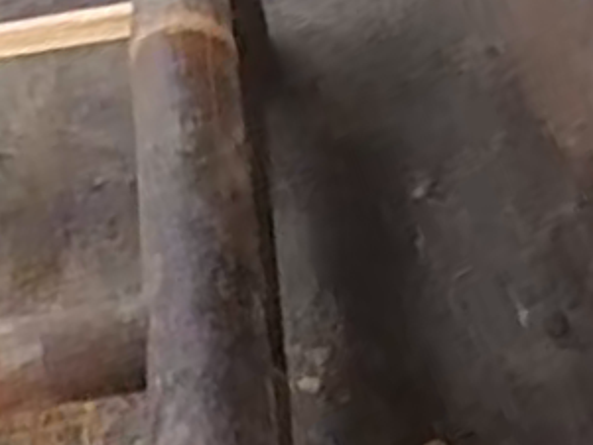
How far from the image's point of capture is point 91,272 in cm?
114.9

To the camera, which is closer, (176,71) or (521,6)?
(176,71)

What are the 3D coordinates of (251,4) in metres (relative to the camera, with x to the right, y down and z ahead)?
(-0.043, -0.207, 1.207)

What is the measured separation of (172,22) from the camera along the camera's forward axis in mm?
833

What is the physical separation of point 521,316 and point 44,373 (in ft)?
1.542

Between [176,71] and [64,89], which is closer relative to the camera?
[176,71]

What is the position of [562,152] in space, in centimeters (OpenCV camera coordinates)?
(24.5, -6.4, 115.5)

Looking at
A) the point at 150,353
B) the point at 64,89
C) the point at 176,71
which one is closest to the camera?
the point at 150,353

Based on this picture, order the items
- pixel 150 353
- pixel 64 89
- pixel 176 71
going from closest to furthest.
pixel 150 353 → pixel 176 71 → pixel 64 89

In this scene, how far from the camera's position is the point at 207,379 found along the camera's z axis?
68.1 centimetres

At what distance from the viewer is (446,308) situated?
1048 mm

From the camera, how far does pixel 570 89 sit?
118.4cm

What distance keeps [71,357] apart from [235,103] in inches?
7.54

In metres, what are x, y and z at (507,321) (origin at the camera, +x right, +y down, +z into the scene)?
(0.175, 0.083, 1.053)

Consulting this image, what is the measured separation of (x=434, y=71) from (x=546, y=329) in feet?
1.004

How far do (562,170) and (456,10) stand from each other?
210mm

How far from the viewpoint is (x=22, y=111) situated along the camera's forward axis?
4.115ft

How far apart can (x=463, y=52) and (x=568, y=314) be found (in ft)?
0.956

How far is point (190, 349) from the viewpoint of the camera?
2.273 ft

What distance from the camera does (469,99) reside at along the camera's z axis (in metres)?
1.198

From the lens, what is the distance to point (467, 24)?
120.6 cm
